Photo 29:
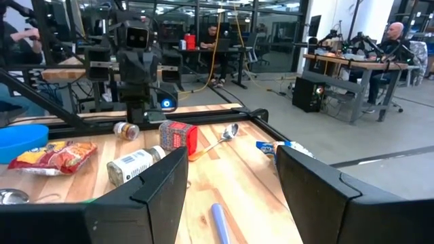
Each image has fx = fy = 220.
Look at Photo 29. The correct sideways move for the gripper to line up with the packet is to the left.
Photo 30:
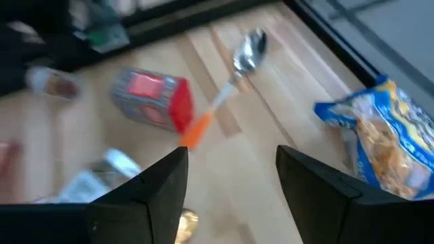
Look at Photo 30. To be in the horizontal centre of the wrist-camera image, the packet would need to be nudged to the left.
